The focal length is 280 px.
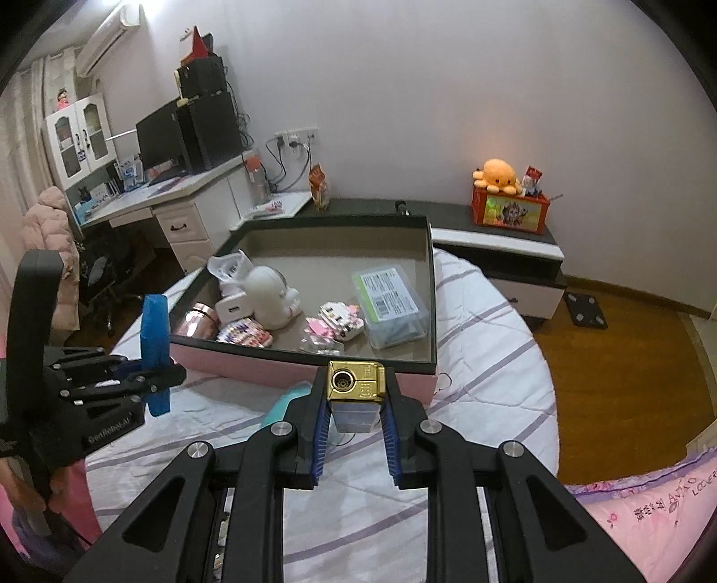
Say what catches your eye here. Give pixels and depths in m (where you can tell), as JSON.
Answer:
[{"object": "clear case", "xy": [392, 305]}, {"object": "gold-topped lighter", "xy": [356, 381], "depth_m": 0.092}, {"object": "desk", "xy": [179, 197], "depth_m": 0.933}]

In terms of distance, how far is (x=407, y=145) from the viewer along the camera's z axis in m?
1.082

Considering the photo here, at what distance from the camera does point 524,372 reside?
225mm

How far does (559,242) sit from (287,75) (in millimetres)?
1606

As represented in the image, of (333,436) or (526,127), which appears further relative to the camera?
(526,127)

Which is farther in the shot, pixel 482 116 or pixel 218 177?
pixel 218 177

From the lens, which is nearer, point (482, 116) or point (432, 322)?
point (432, 322)

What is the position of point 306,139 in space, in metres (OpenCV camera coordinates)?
(-0.228, -0.819, 1.163)

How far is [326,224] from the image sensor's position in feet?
1.240

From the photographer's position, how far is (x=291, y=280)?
0.361 metres

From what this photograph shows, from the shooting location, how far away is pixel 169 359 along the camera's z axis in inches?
7.28

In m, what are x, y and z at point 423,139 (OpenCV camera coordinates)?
(0.312, -0.751, 1.045)

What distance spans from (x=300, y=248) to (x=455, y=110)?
41.22 inches

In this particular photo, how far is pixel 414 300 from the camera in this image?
10.36 inches

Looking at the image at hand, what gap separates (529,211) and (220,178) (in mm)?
1346

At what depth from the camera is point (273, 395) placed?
0.243 metres

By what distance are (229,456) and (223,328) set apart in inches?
9.60

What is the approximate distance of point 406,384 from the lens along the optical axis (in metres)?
0.203
